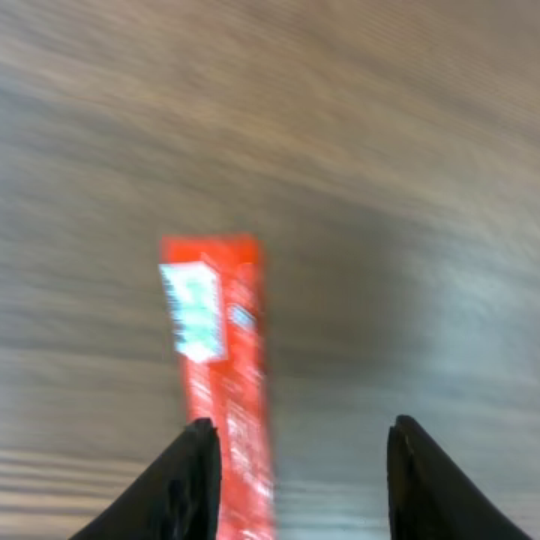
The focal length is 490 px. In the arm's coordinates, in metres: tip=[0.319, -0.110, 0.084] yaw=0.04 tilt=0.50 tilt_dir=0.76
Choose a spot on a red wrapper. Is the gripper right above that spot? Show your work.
Red wrapper: at (210, 269)
Where the gripper would land: (207, 328)
Offset right in the picture ≈ 0.002 m
Offset up in the picture ≈ 0.022 m
Picture right, in the arm's axes = (cos(yaw), sin(yaw)) = (cos(0.04), sin(0.04)) = (0.999, 0.040)
Picture up, in the arm's axes = (-sin(yaw), cos(yaw)) = (-0.040, 0.999)
Move = offset right * picture right + offset up * picture up = 0.002 * (0.999, 0.040) + 0.022 * (-0.040, 0.999) = (0.001, 0.022) m
New position = tip + move = (0.319, -0.110) + (0.001, 0.022) = (0.320, -0.088) m
Distance to move = sqrt(0.001^2 + 0.022^2) = 0.022 m
Lined up (within 0.02 m)? 0.022 >= 0.02, so no
